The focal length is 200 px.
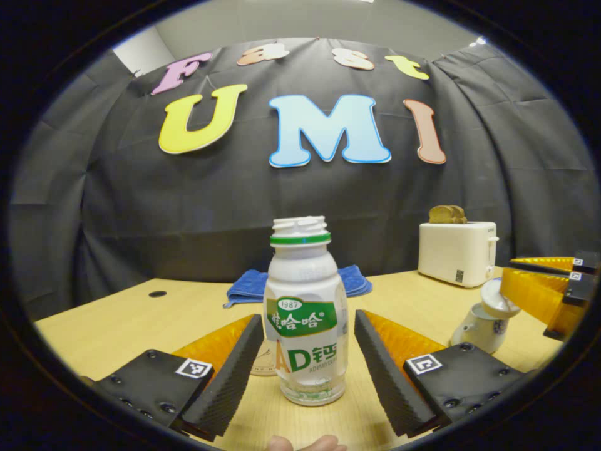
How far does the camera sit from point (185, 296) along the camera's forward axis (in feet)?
1.551

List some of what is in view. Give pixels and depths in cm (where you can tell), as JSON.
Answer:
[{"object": "uncapped water bottle", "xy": [306, 313]}, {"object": "teapot lid", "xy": [493, 299]}, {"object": "coaster", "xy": [263, 364], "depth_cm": 21.5}, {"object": "table", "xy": [108, 322]}]

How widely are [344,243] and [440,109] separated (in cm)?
81.5

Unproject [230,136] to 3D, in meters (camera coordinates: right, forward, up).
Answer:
(-0.227, 0.559, 0.327)

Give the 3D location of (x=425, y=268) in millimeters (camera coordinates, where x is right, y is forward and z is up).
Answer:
(368, 495, -142)

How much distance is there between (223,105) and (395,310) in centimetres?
85.7

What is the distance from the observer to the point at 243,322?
0.128 metres

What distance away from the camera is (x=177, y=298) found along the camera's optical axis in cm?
45.4

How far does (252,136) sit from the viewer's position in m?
0.561

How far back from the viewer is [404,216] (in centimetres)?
58.6

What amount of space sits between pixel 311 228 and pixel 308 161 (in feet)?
1.603

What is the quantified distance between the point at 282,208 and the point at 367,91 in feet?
1.999

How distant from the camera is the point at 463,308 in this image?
0.876 feet

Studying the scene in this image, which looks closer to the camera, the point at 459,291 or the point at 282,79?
the point at 459,291

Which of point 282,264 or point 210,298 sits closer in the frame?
point 282,264

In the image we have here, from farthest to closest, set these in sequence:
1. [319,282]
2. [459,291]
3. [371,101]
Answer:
[371,101] → [459,291] → [319,282]

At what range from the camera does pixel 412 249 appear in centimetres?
59.0

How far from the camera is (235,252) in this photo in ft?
1.897
